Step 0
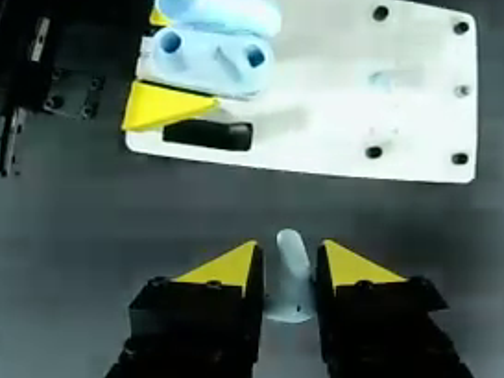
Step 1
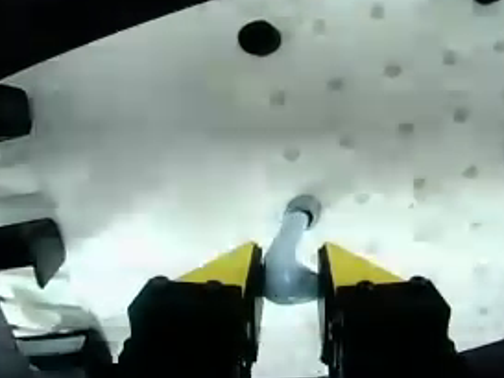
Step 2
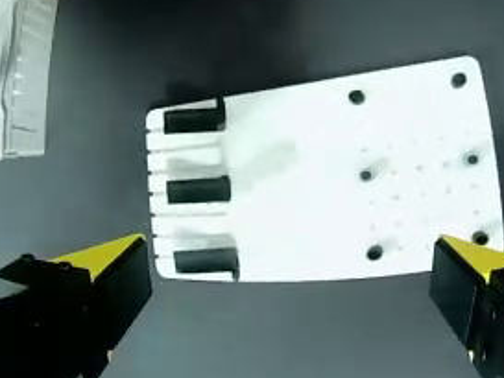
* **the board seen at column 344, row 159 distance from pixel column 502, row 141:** 13 centimetres
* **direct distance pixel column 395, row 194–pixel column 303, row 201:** 7 centimetres
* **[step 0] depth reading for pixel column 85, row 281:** 32 centimetres
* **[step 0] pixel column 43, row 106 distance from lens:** 16 centimetres
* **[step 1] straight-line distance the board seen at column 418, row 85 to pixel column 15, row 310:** 24 centimetres
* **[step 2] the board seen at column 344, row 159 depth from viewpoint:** 29 centimetres
